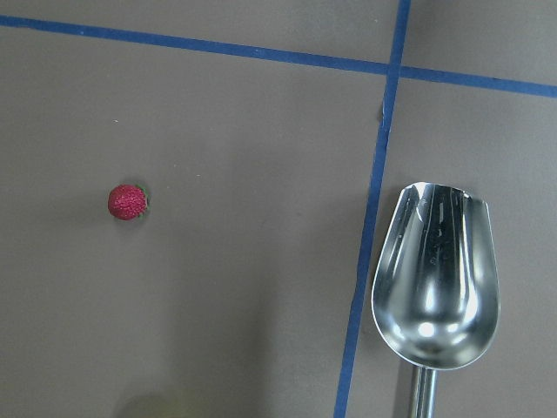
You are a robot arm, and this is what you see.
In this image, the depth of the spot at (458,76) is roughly 0.35 meters.
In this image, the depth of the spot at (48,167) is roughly 0.37 meters.
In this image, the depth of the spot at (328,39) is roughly 0.36 meters.
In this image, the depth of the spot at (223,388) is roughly 0.36 meters.
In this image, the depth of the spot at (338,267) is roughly 0.35 meters.
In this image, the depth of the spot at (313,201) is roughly 0.35 meters.
